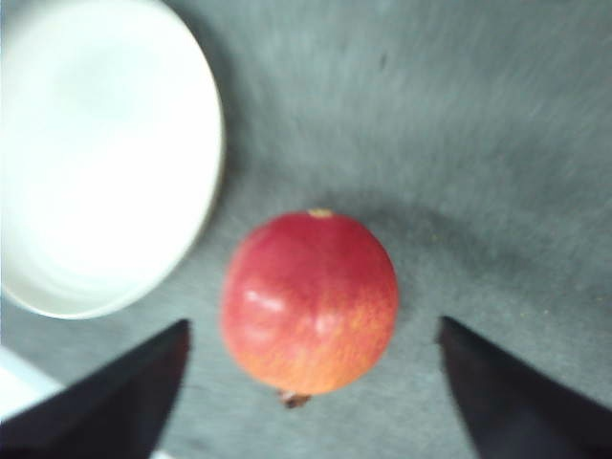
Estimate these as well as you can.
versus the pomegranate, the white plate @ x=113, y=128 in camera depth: farther
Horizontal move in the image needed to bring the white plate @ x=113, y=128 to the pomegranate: right.
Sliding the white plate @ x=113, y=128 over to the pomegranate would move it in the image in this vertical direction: down.
